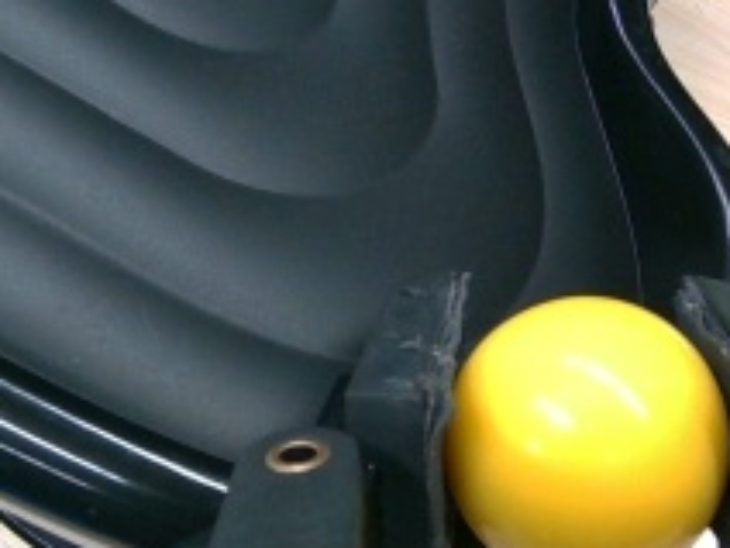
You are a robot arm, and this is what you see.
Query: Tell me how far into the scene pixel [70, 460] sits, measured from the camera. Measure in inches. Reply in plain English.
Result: The camera sees pixel [70, 460] at a depth of 3.6 in.
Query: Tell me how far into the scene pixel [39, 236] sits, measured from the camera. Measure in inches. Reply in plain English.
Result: The camera sees pixel [39, 236] at a depth of 5.0 in.
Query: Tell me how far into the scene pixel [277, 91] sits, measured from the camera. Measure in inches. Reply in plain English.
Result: The camera sees pixel [277, 91] at a depth of 6.2 in.
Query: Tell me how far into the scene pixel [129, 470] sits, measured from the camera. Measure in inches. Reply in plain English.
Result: The camera sees pixel [129, 470] at a depth of 3.7 in.
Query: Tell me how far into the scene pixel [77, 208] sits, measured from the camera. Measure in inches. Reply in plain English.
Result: The camera sees pixel [77, 208] at a depth of 5.0 in.
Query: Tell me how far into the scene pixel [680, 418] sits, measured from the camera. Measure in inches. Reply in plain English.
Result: The camera sees pixel [680, 418] at a depth of 3.0 in.
